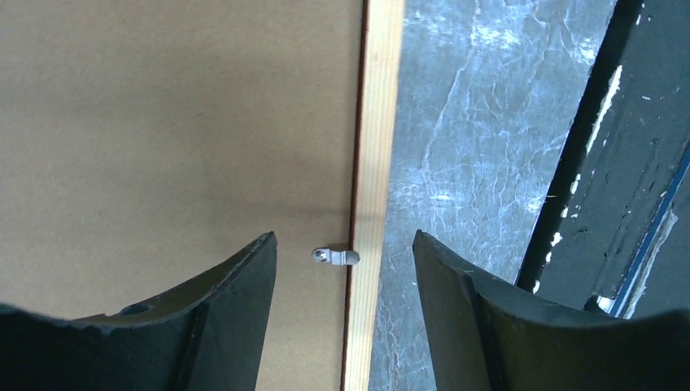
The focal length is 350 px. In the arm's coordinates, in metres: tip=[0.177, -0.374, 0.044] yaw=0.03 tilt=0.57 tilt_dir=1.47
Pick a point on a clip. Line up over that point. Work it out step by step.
Clip: pixel (335, 257)
Where the gripper would land: (342, 220)
Gap right in the image: about -0.004 m
Gap up in the image: about -0.018 m
Image right, in the arm's axes = (cos(yaw), sin(yaw)) = (cos(0.03), sin(0.03)) = (1.000, 0.030)
Image up, in the arm's axes = (-sin(yaw), cos(yaw)) = (-0.030, 1.000)
Move = gap right * image right + gap up * image up = -0.004 * (1.000, 0.030) + (-0.018) * (-0.030, 1.000) = (-0.003, -0.018) m
Target = tip + move = (0.177, -0.374) + (-0.003, -0.018) = (0.174, -0.392) m
Distance to move = sqrt((-0.003)^2 + (-0.018)^2) = 0.018 m
Lined up before the move (within 0.02 m)? 0.018 < 0.02, so yes
